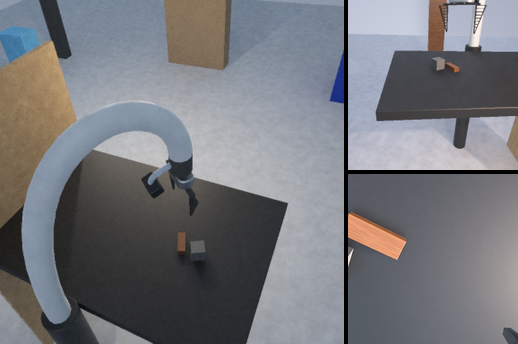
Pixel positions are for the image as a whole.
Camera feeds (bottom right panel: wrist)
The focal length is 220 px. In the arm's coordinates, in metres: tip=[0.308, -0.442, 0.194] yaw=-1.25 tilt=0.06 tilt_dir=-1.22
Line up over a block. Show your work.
Block: pixel (373, 235)
Going straight down, the gripper lands at: (400, 253)
Error right in the image ≈ -0.028 m
Error up in the image ≈ 0.024 m
Image right, in the arm's axes = (cos(yaw), sin(yaw)) = (cos(-1.25), sin(-1.25)) = (0.315, -0.949)
Image up, in the arm's axes = (-sin(yaw), cos(yaw)) = (0.949, 0.315)
Move = error right * image right + error up * image up = -0.028 * (0.315, -0.949) + 0.024 * (0.949, 0.315) = (0.014, 0.034) m
Goal = tip + move = (0.308, -0.442) + (0.014, 0.034) = (0.322, -0.408) m
Length of the move = sqrt(0.014^2 + 0.034^2) = 0.037 m
Lined up before the move (within 0.02 m)? 0.037 >= 0.02, so no
